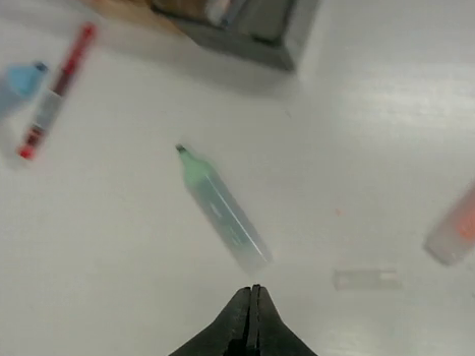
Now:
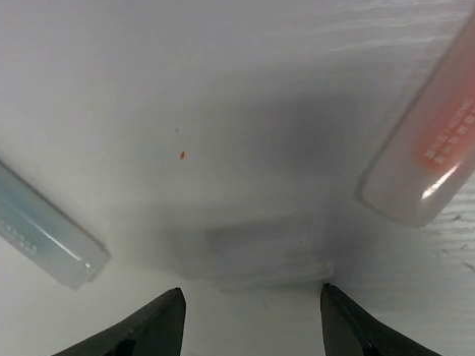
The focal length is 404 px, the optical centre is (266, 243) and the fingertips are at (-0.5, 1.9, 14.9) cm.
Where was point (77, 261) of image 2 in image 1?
[260, 255]
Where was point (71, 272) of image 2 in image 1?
[254, 262]
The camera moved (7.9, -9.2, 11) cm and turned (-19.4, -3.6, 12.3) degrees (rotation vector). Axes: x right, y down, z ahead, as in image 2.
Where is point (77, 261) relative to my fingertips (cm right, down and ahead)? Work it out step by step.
Same point in image 1: (260, 255)
Lens distortion: small
Without the rotation = (260, 255) rotated by (19.4, 3.6, -12.3) degrees = (273, 113)
Disparity in x = 273 - 77 = 196 px
Pixels from centre = 273 - 266 = 7 px
Depth = (focal length * move right - pixels from centre * move ahead) / disparity = (404 * 7.9 - 7 * 11) / 196 = (3191.6 - 77) / 196 = 3114.6 / 196 = 15.9 cm
Right of the camera = (x - centre x) * depth / focal length = (77 - 266) * 15.9 / 404 = -7.4 cm
Down from the camera = (y - centre y) * depth / focal length = (261 - 243) * 15.9 / 404 = 0.7 cm
From the fingertips = (right, down, depth) - fingertips = (-7.4, 0.7, 15.9) - (-0.5, 1.9, 14.9) = (-6.9, -1.2, 1.0) cm
If I closed now, would that point be between the fingertips? no
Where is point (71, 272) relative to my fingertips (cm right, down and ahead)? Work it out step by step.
Same point in image 1: (254, 262)
Lens distortion: small
Without the rotation = (254, 262) rotated by (19.4, 3.6, -12.3) degrees = (269, 122)
Disparity in x = 269 - 71 = 198 px
Pixels from centre = 269 - 266 = 3 px
Depth = (focal length * move right - pixels from centre * move ahead) / disparity = (404 * 7.9 - 3 * 11) / 198 = (3191.6 - 33) / 198 = 3158.6 / 198 = 16.0 cm
Right of the camera = (x - centre x) * depth / focal length = (71 - 266) * 16.0 / 404 = -7.7 cm
Down from the camera = (y - centre y) * depth / focal length = (272 - 243) * 16.0 / 404 = 1.1 cm
From the fingertips = (right, down, depth) - fingertips = (-7.7, 1.1, 16.0) - (-0.5, 1.9, 14.9) = (-7.2, -0.8, 1.1) cm
If I closed now, would that point be between the fingertips? no
